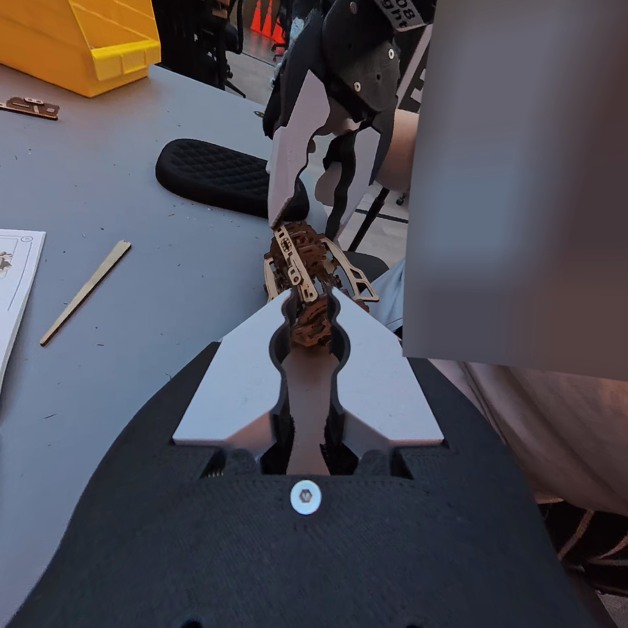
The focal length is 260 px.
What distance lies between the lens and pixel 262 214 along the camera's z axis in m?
0.32

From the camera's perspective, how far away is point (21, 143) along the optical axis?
257 millimetres

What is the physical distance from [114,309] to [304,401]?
0.15 m

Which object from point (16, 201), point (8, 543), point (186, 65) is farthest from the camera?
point (186, 65)

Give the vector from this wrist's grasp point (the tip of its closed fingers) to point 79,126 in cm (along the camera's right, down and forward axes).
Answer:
(-27.4, -20.6, 15.7)

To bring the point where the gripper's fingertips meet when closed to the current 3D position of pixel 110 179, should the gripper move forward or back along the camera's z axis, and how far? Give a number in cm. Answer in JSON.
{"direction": "forward", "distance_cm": 11.8}

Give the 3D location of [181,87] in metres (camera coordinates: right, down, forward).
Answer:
(-0.252, -0.429, 0.500)

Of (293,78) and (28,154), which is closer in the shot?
(293,78)

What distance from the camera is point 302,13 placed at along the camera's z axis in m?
3.09

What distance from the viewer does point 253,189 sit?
0.32 metres

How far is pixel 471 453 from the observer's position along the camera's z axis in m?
0.06

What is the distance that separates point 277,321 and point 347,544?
7.4 centimetres

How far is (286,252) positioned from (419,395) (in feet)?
0.46

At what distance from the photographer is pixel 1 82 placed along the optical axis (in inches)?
12.15

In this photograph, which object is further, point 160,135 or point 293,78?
point 160,135

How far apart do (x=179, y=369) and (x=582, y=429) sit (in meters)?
0.30

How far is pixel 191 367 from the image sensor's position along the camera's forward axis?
8.5 cm

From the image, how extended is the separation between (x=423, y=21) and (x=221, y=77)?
219.7 centimetres

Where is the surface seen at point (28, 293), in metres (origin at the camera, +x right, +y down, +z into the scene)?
(-0.185, -0.014, 0.171)

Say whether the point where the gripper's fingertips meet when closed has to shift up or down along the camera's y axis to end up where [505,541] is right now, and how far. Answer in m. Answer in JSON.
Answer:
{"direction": "down", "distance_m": 0.055}

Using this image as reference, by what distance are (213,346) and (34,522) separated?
0.389 feet

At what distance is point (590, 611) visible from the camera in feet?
0.87

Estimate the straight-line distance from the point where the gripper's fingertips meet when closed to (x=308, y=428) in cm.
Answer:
9.8

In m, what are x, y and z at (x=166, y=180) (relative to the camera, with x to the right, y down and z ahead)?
(-0.160, -0.146, 0.287)

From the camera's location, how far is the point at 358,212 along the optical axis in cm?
218.3

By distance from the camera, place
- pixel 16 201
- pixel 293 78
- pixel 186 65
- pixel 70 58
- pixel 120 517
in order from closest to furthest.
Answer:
pixel 120 517, pixel 293 78, pixel 16 201, pixel 70 58, pixel 186 65

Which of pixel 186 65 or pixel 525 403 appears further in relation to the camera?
pixel 186 65
